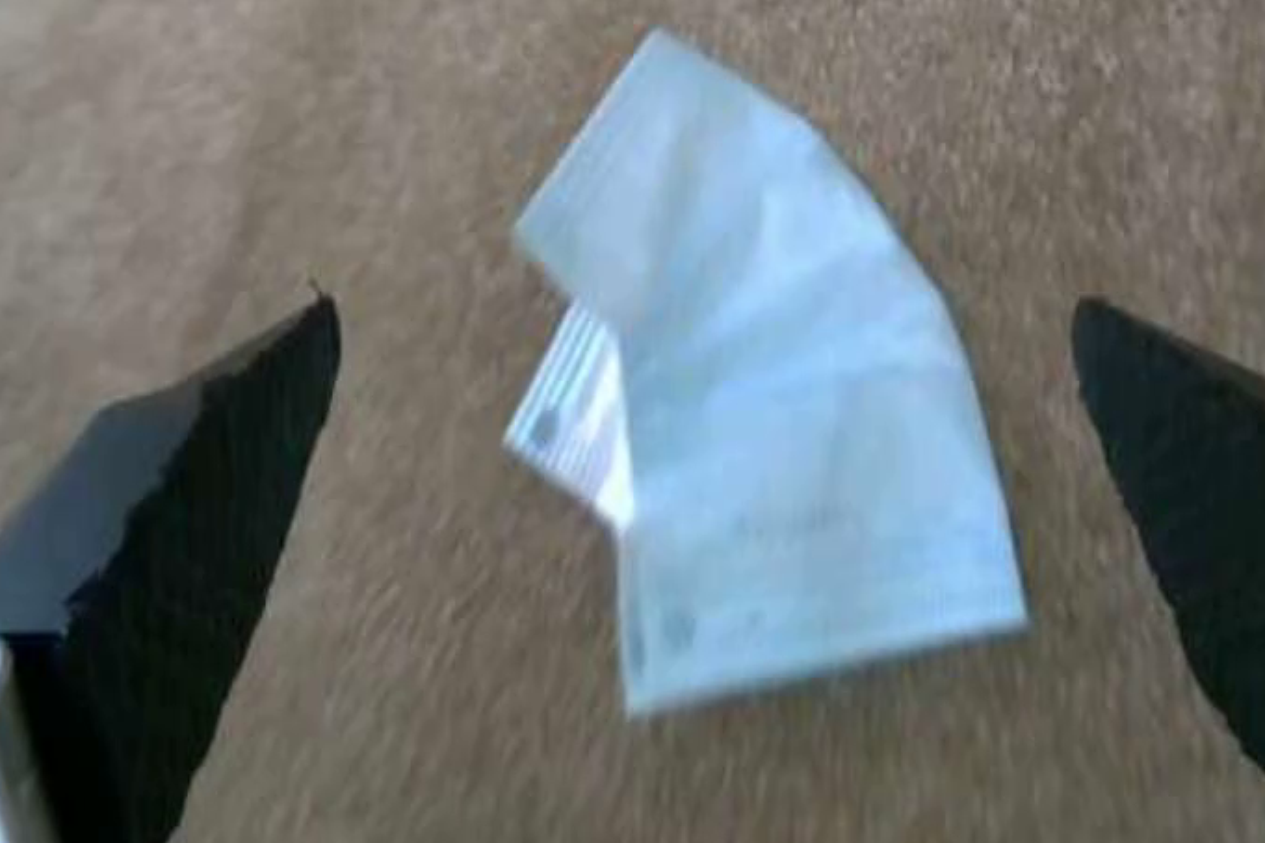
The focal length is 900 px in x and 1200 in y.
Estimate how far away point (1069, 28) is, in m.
0.232
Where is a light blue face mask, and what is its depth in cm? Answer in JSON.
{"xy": [755, 389], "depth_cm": 21.6}
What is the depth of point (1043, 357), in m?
0.213
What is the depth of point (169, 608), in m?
0.086
